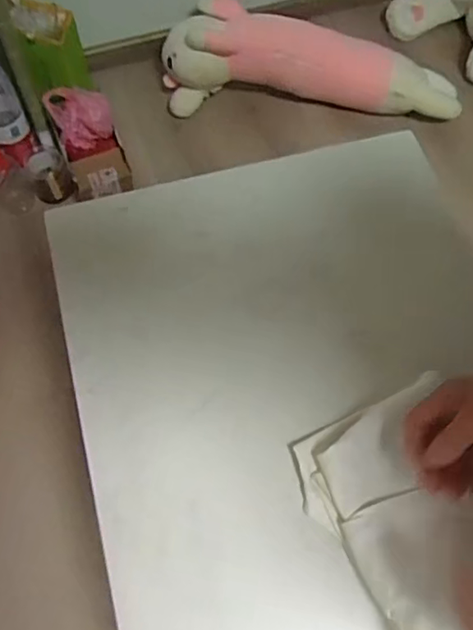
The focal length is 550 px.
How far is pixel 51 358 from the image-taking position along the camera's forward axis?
1075mm

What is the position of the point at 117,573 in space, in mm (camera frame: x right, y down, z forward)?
(-111, 242, 500)

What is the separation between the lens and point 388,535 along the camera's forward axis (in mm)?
494

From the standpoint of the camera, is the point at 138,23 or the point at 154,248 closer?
the point at 154,248

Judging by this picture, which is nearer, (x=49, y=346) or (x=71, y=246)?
(x=71, y=246)

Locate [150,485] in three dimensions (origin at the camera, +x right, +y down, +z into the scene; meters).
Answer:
(-0.087, 0.172, 0.542)

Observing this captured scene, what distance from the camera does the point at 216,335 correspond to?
62.5 cm

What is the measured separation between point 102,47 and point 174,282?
37.30 inches

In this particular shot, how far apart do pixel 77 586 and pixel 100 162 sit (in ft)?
2.72

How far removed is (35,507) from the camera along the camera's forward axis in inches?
40.66

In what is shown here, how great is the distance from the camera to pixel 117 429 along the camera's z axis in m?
0.57

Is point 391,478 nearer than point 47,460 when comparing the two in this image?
Yes

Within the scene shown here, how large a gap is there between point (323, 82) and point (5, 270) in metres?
0.83

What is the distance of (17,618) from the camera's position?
0.93 meters

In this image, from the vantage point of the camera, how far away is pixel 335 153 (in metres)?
0.74

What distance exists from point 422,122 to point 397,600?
1.17 m

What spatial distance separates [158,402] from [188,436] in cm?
5.1

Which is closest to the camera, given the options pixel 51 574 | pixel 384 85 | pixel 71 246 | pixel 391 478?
pixel 391 478

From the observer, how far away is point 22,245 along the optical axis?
3.881ft

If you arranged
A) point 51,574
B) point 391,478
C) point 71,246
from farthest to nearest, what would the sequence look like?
point 51,574 → point 71,246 → point 391,478

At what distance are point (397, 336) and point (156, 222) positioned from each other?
315mm

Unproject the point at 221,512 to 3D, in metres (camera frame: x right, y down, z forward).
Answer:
(-0.015, 0.196, 0.536)

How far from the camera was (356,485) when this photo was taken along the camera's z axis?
0.52 metres
